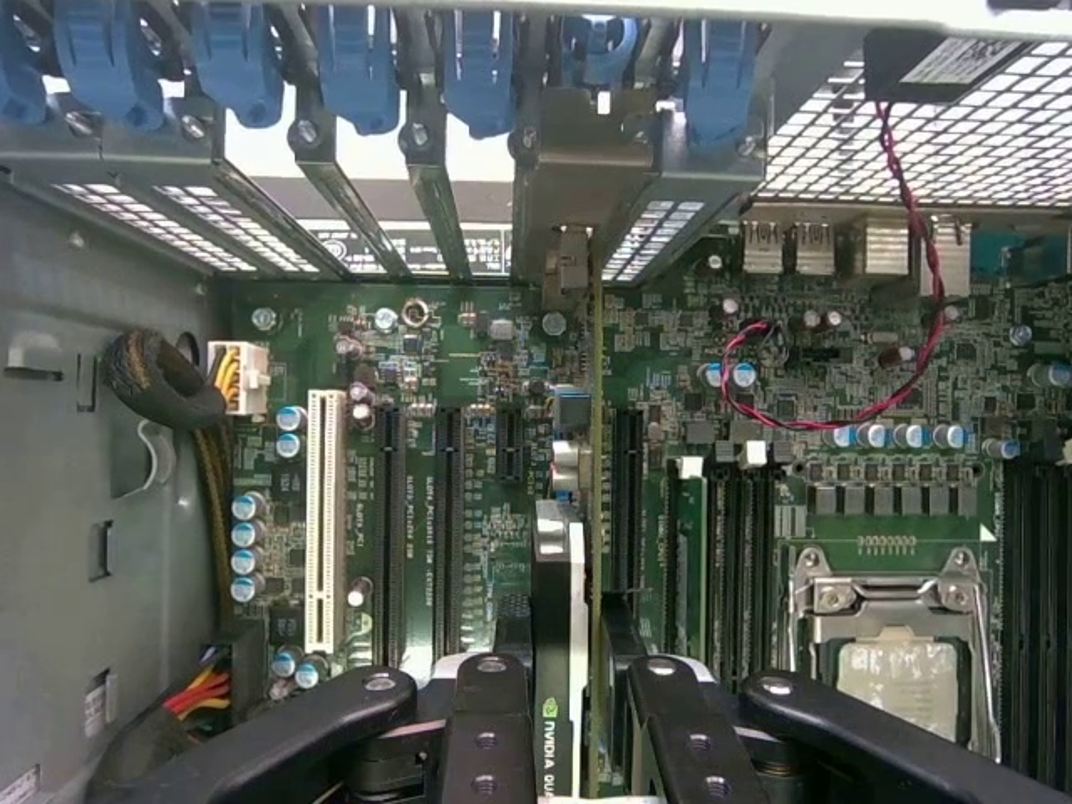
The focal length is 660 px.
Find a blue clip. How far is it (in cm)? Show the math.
Pixel: (362, 69)
Opposite edges: (321, 74), (394, 65)
Apparent size = √((394 − 321)² + (74 − 65)²) = 74 px
Actual size ≈ 1.2 cm
Distance = focal length × actual size / apparent size = 660 × 1.2 / 74 = 10.7 cm
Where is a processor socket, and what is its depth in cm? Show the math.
Pixel: (898, 647)
Opposite edges: (789, 651), (988, 653)
Apparent size = √((988 − 789)² + (653 − 651)²) = 199 px
Actual size ≈ 7.2 cm
Distance = focal length × actual size / apparent size = 660 × 7.2 / 199 = 23.9 cm
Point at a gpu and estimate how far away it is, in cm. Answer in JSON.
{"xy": [561, 585], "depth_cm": 13.8}
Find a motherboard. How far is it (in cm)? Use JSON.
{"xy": [453, 352], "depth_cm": 23.0}
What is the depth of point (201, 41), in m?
0.10
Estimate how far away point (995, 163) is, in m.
0.17
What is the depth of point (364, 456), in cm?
22.7
